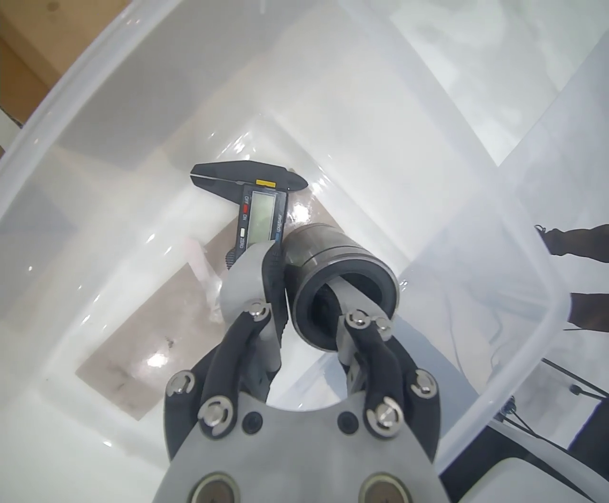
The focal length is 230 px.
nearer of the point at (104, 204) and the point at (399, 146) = The point at (104, 204)
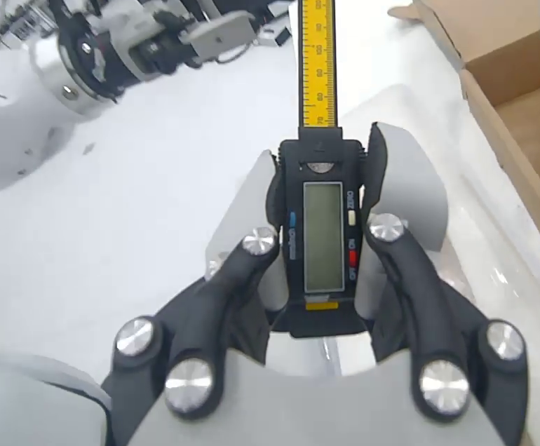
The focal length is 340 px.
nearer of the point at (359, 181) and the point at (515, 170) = The point at (359, 181)
